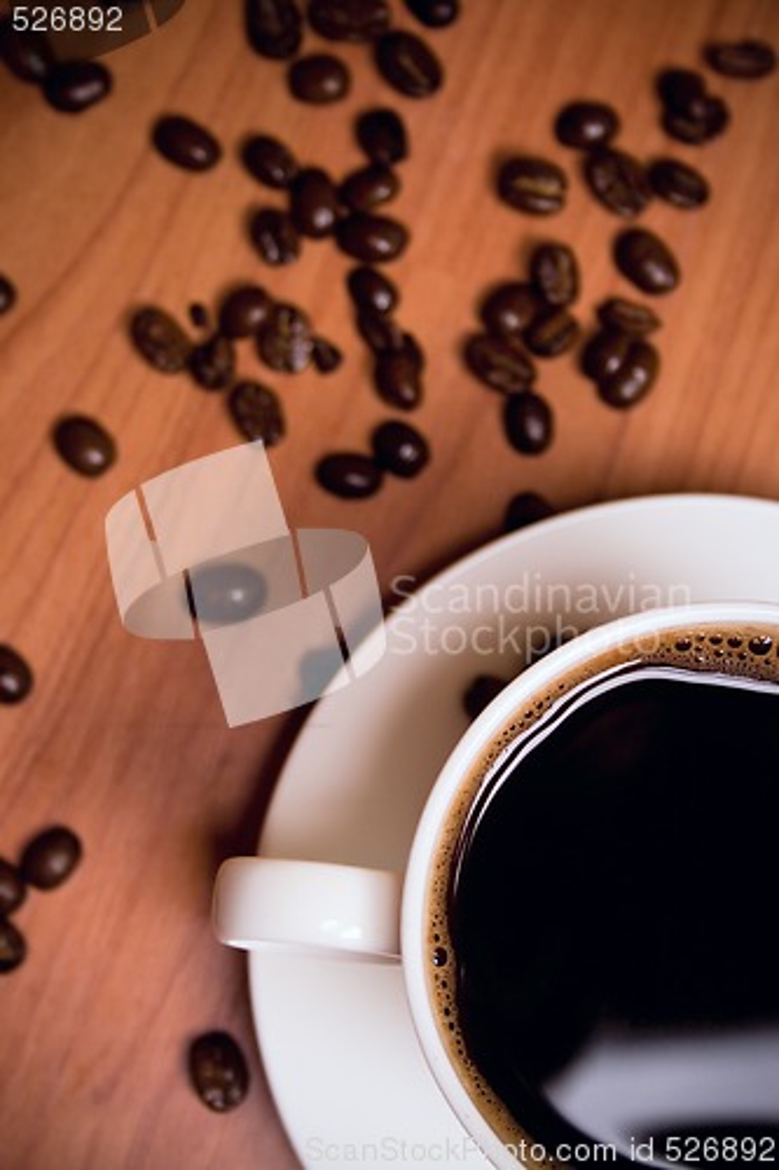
The picture puts the dark coffee bean near (218, 1070) at a depth of 0.31 metres.
Measured from the camera, the cup handle near (307, 909) is 0.26 metres away.
Between the dark coffee bean near (218, 1070) and the cup handle near (307, 909), the distance is 0.07 metres.
From where the picture was taken, the surface at (321, 281) is about 0.34 metres away.
The surface at (674, 281) appears at a camera distance of 0.34 metres.
In camera coordinates, the surface at (518, 579) has a depth of 0.30 metres.
Measured from the camera, the surface at (307, 340) is 0.33 metres away.
The actual distance between the surface at (307, 340) and the surface at (321, 281) is close to 0.01 metres.
